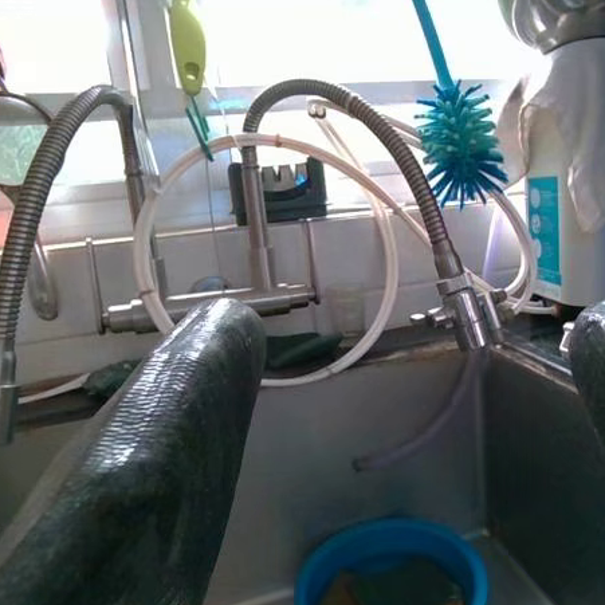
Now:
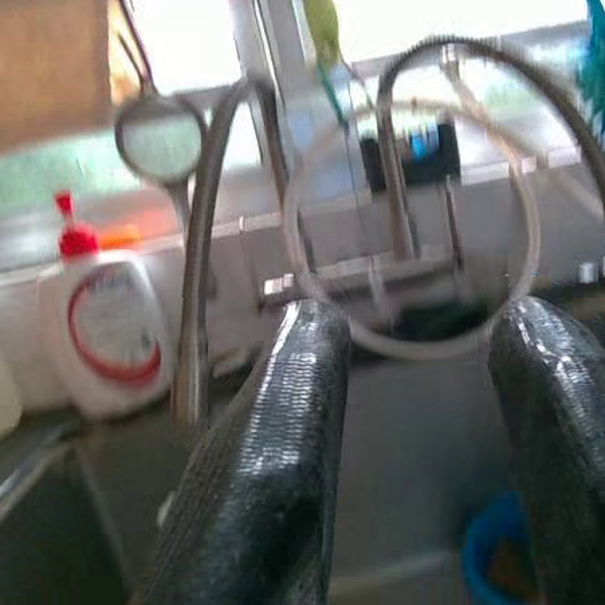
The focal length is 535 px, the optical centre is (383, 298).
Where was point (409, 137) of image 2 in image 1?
[278, 169]
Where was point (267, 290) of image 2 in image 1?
[112, 315]
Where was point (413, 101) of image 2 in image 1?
[278, 138]
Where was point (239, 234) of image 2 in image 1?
[87, 254]
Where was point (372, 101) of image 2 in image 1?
[236, 132]
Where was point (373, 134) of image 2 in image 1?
[239, 165]
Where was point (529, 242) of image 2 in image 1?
[386, 282]
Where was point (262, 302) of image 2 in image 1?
[105, 326]
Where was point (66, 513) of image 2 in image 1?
out of view
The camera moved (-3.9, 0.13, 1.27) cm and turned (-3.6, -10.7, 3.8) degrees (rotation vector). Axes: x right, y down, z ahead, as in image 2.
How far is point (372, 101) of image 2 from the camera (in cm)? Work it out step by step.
Match in image 1: (236, 132)
Lens distortion: small
Corrected for the turn = (236, 132) rotated by (3.6, 10.7, -3.8) degrees = (326, 108)
Parallax in x = 326 - 372 = -46 px
Pixels from centre = 326 - 383 = -57 px
Depth = (focal length · move right - pixels from centre · move ahead) / parallax = (535 · (-3.9) - (-57) · 1.27) / (-46) = (-2086.5 - (-72.39)) / (-46) = -2014.11 / (-46) = 43.8 cm
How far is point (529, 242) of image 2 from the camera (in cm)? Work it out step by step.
Match in image 1: (386, 282)
Lens distortion: small
Corrected for the turn = (386, 282) rotated by (3.6, 10.7, -3.8) degrees = (485, 244)
Parallax in x = 485 - 529 = -44 px
Pixels from centre = 485 - 383 = 102 px
Depth = (focal length · move right - pixels from centre · move ahead) / parallax = (535 · (-3.9) - 102 · 1.27) / (-44) = (-2086.5 - 129.54) / (-44) = -2216.04 / (-44) = 50.4 cm
